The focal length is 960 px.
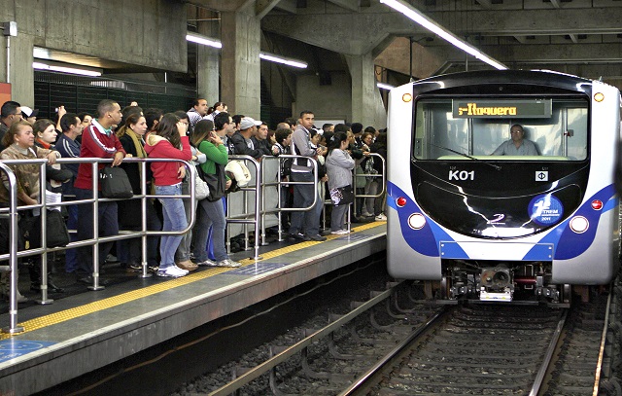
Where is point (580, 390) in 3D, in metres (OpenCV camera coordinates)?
(2.25, 1.60, 7.97)

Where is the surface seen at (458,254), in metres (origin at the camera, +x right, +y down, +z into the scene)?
(1.60, 0.61, 10.38)

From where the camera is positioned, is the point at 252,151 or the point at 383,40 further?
the point at 383,40

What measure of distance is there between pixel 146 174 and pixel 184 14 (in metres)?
11.6

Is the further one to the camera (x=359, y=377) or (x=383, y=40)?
(x=383, y=40)

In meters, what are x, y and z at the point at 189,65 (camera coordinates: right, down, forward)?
(-4.37, -4.74, 34.28)

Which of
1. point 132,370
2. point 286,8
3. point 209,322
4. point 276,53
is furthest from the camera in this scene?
point 276,53

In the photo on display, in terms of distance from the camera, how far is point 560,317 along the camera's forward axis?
11.1m

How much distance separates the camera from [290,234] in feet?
42.8

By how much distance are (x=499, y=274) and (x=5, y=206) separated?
5.33m

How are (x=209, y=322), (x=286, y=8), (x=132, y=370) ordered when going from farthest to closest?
(x=286, y=8) > (x=209, y=322) > (x=132, y=370)

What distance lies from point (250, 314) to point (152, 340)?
9.43 ft

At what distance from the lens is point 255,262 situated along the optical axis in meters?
10.4

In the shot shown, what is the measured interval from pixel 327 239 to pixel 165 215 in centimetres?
439

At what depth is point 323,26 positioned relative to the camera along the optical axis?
27.6 meters

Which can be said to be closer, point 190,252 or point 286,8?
point 190,252

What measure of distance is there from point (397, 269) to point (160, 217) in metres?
2.69

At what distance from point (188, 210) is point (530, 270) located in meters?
3.79

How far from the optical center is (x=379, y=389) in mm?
7953

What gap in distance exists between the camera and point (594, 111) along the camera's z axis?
10.2m

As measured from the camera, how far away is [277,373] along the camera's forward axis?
28.7ft

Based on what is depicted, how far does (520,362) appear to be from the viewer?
9.06 meters

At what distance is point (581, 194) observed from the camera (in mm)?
10195
